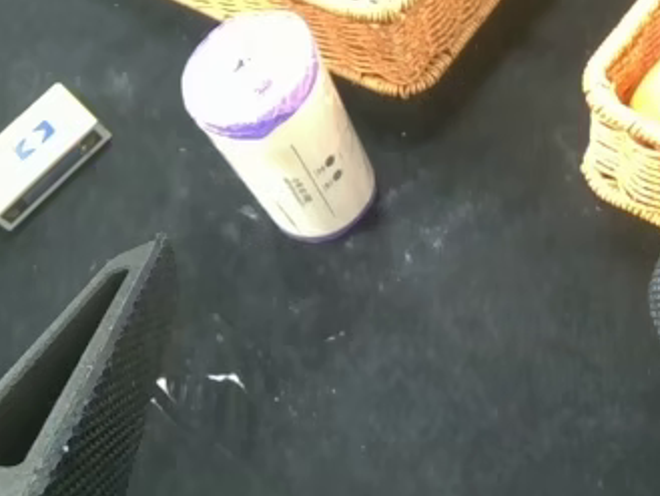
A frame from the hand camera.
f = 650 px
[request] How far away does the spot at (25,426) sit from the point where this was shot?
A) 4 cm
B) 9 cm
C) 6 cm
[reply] B)
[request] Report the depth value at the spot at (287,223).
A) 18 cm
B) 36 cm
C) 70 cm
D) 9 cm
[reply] B)
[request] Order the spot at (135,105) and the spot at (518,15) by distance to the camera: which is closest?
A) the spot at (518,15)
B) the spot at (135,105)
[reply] A)
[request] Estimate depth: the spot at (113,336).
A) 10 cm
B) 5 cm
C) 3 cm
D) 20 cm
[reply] A)
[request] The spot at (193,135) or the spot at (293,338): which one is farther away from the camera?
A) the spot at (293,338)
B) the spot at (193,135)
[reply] B)
